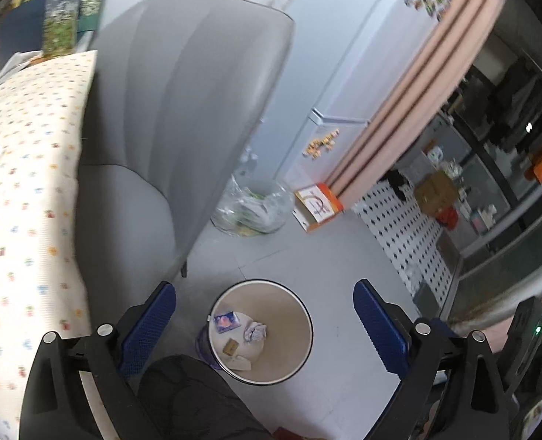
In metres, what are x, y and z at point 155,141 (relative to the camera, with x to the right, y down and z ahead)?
(-0.255, -0.175, 0.438)

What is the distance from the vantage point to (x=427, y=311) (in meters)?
1.27

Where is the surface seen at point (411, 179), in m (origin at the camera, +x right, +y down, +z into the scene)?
(1.717, -0.489, 2.356)

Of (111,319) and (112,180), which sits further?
(112,180)

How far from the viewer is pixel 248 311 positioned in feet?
2.14

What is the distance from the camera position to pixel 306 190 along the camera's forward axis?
1.24 m

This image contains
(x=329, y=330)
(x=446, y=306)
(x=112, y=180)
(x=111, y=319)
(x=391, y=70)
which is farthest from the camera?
(x=446, y=306)

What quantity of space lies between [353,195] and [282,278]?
65.2cm

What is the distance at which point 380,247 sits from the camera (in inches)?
55.77

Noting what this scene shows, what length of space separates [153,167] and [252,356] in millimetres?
590

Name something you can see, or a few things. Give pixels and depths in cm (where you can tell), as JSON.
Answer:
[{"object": "table", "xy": [16, 205]}, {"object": "round bin", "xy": [262, 332], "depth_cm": 63.1}]

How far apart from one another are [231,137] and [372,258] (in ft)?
4.28

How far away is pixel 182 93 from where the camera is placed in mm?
354

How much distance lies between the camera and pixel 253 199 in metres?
0.93

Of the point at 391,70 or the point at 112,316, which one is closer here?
the point at 112,316

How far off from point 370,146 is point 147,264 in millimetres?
1129

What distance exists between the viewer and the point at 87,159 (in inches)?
17.37

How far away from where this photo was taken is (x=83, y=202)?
1.295 feet
